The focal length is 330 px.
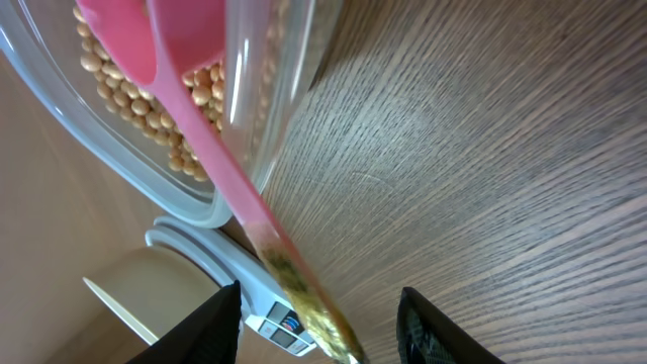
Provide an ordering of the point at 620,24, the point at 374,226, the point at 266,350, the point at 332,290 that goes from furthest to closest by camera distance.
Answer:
1. the point at 266,350
2. the point at 332,290
3. the point at 374,226
4. the point at 620,24

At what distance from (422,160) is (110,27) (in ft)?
0.404

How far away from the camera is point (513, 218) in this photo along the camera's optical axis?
136 millimetres

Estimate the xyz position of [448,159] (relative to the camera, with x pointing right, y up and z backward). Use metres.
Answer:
(0.053, 0.009, -0.136)

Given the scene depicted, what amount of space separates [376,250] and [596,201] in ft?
0.372

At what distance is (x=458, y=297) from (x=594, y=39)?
0.144m

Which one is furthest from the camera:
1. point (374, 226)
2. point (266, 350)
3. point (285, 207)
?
point (266, 350)

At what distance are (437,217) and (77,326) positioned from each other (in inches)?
42.11

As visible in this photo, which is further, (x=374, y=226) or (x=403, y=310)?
(x=374, y=226)

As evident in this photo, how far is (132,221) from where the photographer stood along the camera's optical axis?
0.494 meters

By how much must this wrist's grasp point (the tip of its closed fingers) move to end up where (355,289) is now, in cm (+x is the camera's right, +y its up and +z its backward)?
(2.7, -4.7, -15.3)

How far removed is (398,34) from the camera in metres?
0.116

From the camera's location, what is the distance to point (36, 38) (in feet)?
0.407

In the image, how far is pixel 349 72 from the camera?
0.136 meters

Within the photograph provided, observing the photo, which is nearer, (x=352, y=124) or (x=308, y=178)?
(x=352, y=124)

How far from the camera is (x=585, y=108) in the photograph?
0.325ft

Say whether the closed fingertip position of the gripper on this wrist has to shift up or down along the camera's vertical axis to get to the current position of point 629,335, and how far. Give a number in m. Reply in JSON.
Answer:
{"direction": "down", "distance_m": 0.031}

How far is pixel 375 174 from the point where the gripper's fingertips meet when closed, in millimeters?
83

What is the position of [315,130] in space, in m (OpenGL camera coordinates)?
(-0.002, 0.026, -0.167)

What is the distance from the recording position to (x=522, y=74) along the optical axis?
0.103 metres

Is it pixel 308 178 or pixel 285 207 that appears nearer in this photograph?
pixel 308 178

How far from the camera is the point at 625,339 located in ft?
0.468

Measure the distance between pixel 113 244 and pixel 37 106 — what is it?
0.400m

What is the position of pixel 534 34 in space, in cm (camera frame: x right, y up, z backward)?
(6.3, 4.3, -9.5)

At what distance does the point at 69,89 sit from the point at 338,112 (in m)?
0.115

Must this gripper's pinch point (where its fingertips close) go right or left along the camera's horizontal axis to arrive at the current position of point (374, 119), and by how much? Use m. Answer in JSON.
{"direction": "right", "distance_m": 0.024}

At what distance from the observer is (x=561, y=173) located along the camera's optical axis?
0.115 m
